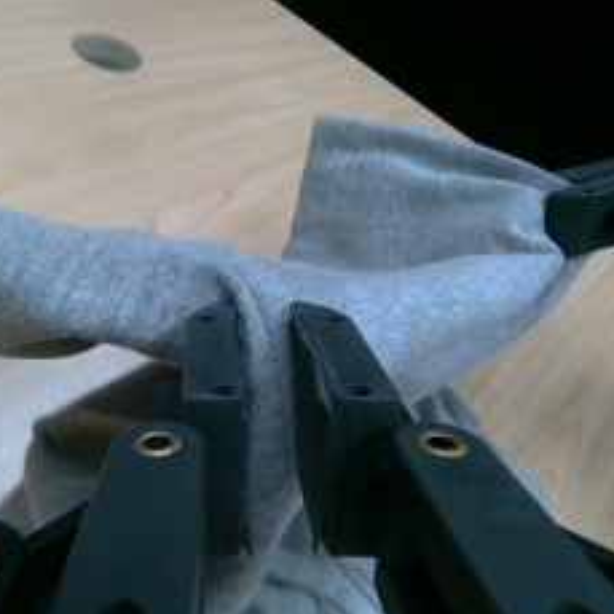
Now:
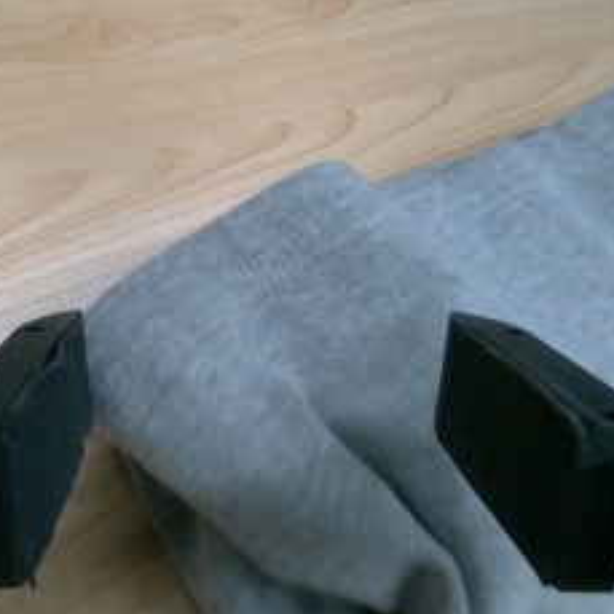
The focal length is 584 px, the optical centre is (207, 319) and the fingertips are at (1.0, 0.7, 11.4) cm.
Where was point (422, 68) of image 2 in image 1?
[206, 177]
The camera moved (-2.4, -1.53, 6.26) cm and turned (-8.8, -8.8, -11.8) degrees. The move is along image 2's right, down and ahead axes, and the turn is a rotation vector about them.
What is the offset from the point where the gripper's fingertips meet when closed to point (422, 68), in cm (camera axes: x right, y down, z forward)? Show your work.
Match in image 1: (206, 177)
Lens distortion: small
With the camera's turn undone = (206, 177) rotated by (8.8, 8.8, 11.8) degrees = (339, 87)
Shift in x = 339 − 422 = -83 px
Pixels from centre = 339 − 207 = 132 px
Depth = (focal length × move right − pixels from centre × move ahead) ÷ shift = (584 × (-2.4) − 132 × 6.26) ÷ (-83) = (-1401.6 − 826.32) ÷ (-83) = -2227.92 ÷ (-83) = 26.8 cm
Right of the camera ≈ 10.0 cm
Down from the camera ≈ -11.7 cm
Offset = (right, down, depth) − fingertips = (10.0, -11.7, 26.8) − (1.0, 0.7, 11.4) = (9.0, -12.4, 15.4) cm
Between the fingers? no
